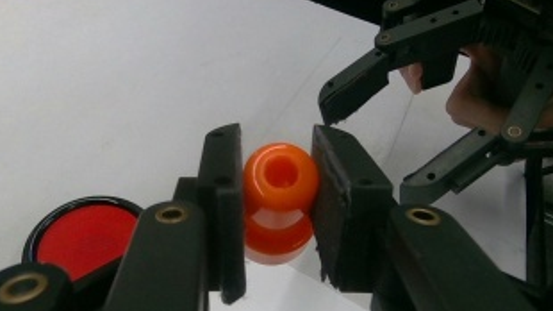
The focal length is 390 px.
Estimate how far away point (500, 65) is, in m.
0.219
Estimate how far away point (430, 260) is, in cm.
6.7
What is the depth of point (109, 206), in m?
0.221
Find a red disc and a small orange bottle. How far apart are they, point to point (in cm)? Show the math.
Red disc: at (84, 238), depth ≈ 20.5 cm
Small orange bottle: at (279, 167), depth ≈ 10.8 cm
Difference in the image plane ≈ 10.1 cm
Depth difference = 20.5 - 10.8 = 9.7 cm
Total distance = √(difference in the image plane² + depth difference²) = √(10.1² + 9.7²) = 14.0 cm
